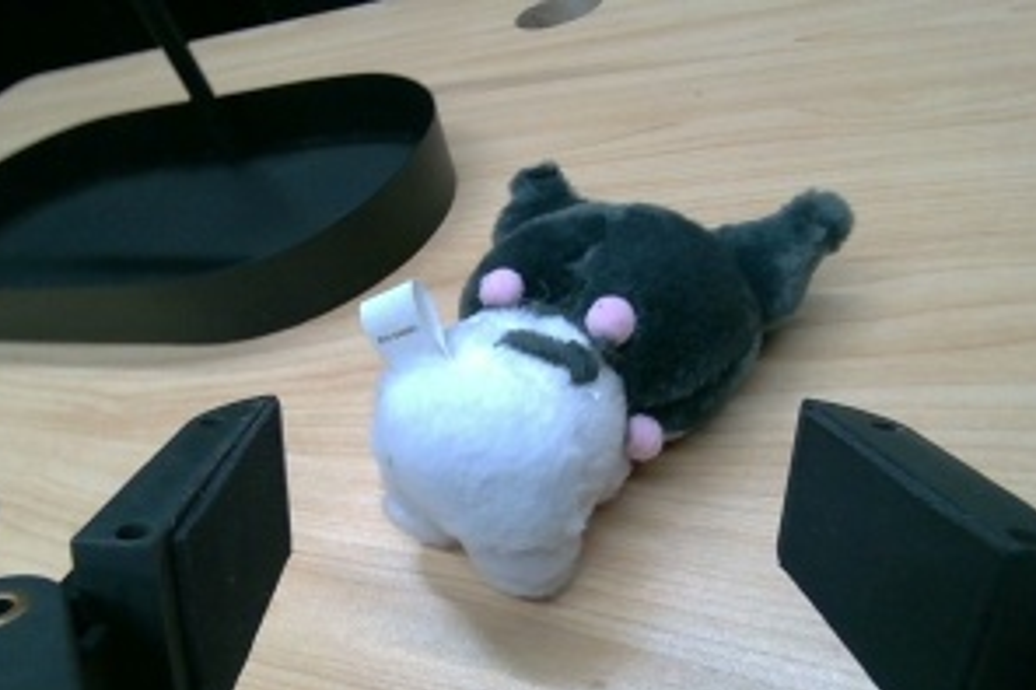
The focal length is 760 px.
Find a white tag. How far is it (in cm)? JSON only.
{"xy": [397, 313], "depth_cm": 14.4}
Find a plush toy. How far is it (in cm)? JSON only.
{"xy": [624, 302], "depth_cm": 15.6}
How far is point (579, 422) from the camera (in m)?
0.144
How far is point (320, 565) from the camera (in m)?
0.196
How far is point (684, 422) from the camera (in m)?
0.173
